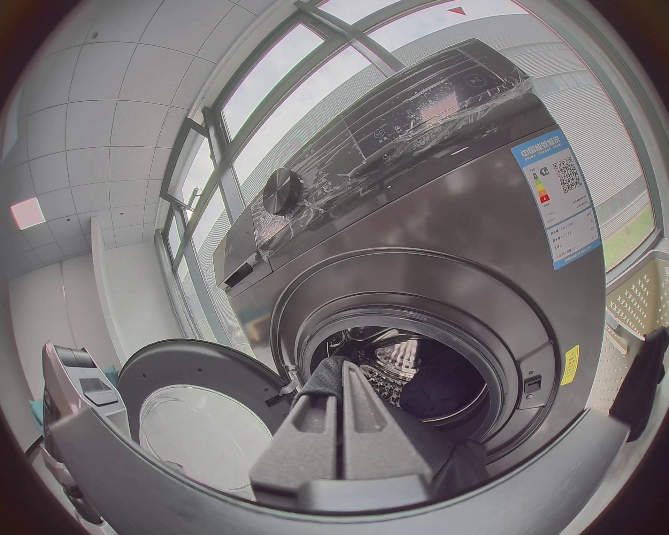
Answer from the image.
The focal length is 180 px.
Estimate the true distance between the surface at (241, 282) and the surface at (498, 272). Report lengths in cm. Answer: Looks like 37.8 centimeters.
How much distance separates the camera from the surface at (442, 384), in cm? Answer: I'd estimate 32.5 centimeters.
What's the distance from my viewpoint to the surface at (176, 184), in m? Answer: Maybe 2.053 meters.
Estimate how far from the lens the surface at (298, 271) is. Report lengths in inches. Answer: I'd estimate 9.3 inches.
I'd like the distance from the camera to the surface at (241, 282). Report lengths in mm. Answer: Roughly 323 millimeters from the viewpoint.
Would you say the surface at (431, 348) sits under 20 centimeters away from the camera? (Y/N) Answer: N.
